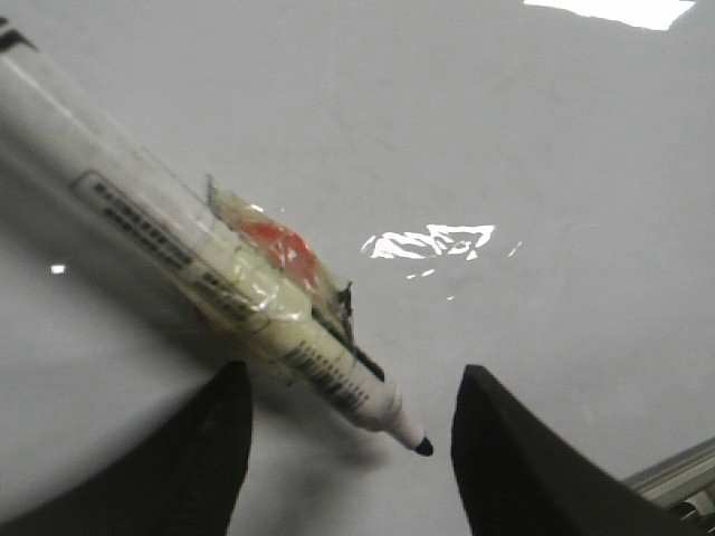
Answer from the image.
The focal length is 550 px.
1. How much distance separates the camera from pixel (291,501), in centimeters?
Approximately 15.7 centimeters
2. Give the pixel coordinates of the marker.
(225,290)
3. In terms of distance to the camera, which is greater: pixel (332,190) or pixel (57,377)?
Pixel (332,190)
